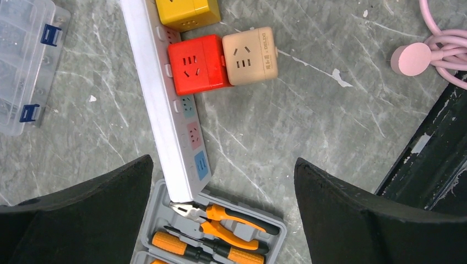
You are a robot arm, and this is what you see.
In image coordinates, must the yellow cube plug near x=182, y=11 move up or down to reach the white power strip near x=151, y=82?
down
Which way must the white power strip near x=151, y=82 move to be centred horizontally in the photo, right or left?
right
What horizontal direction, left or right, takes the white power strip near x=151, y=82 to the beige cube near x=250, y=55 in this picture?
right
is the robot's hand on the left or right of the grey tool tray near x=220, y=231 in this shot?
right
In this image, should the gripper shift left or right to widen the gap between itself and the yellow cube plug near x=182, y=11?
right
To line up with the red cube plug near x=195, y=64, does the gripper go right or left?
left
